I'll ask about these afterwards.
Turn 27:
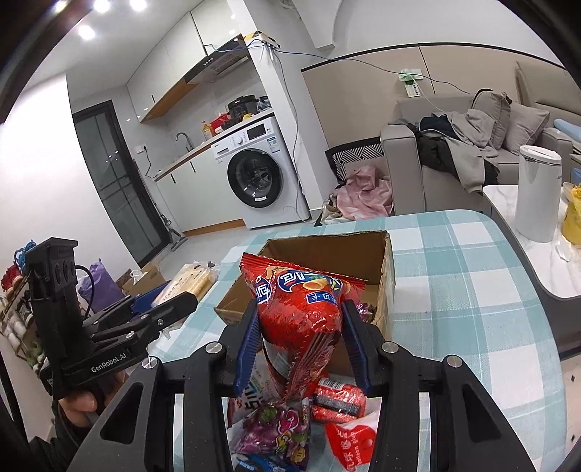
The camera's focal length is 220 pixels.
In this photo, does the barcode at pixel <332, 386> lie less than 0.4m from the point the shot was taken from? yes
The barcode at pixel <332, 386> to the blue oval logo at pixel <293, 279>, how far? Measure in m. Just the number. 0.139
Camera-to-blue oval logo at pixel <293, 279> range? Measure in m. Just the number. 0.118
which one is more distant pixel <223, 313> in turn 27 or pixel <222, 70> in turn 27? pixel <222, 70> in turn 27
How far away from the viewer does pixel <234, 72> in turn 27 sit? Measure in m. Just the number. 1.427
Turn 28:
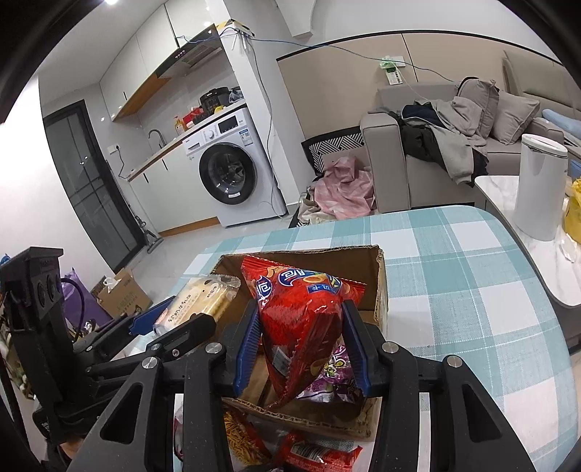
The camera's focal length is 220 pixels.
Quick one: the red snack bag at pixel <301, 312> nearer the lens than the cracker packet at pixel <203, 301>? yes
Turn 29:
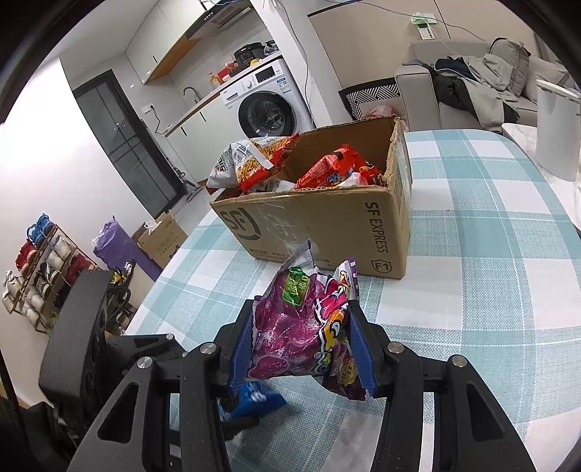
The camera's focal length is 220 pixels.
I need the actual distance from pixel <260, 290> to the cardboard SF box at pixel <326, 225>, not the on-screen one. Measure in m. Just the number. 0.113
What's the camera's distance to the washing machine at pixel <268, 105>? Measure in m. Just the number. 1.303
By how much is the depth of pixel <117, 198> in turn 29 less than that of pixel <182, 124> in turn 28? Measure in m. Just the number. 0.363
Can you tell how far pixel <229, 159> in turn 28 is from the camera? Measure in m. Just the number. 1.389
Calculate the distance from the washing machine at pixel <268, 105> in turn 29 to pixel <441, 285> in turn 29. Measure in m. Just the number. 1.584
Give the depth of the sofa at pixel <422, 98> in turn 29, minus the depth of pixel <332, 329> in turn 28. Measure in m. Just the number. 0.637
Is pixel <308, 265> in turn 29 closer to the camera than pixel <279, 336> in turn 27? no
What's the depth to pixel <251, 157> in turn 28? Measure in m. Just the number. 1.306
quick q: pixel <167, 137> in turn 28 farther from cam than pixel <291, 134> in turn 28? yes
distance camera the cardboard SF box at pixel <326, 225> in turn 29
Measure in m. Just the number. 0.159
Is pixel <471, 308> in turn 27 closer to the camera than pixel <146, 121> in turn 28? yes
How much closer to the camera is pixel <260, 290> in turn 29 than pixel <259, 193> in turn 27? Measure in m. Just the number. 1.396
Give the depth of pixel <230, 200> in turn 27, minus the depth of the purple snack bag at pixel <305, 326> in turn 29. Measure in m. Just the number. 1.712
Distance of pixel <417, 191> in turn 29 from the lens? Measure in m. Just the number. 0.240
